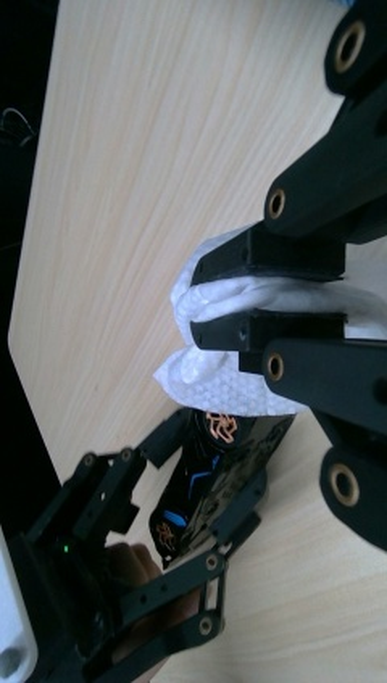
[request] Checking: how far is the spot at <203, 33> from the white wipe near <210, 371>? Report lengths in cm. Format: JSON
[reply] {"result_cm": 21.6}
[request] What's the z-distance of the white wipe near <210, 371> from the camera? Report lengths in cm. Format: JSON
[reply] {"result_cm": 10.3}
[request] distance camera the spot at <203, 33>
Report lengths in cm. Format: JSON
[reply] {"result_cm": 20.5}
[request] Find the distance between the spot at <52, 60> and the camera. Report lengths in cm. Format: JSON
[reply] {"result_cm": 35.0}
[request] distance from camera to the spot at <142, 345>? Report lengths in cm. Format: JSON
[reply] {"result_cm": 29.9}
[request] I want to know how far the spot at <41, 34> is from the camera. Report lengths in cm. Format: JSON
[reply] {"result_cm": 130.6}
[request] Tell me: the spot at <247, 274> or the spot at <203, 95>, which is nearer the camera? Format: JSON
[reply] {"result": "spot at <247, 274>"}
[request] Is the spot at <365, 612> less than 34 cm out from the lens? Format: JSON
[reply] {"result": true}
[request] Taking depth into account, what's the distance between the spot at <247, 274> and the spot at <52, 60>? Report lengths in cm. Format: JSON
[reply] {"result_cm": 41.0}
